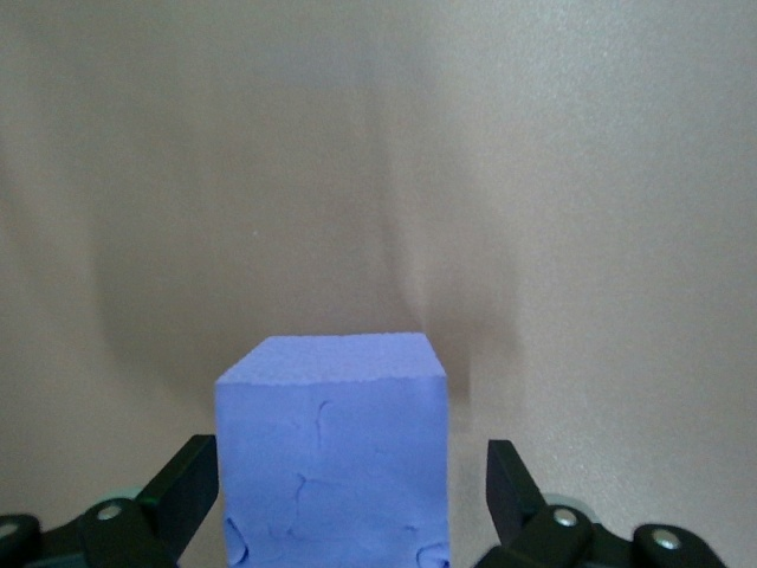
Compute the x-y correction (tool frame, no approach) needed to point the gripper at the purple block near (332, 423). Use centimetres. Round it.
0 cm to the left and 3 cm up
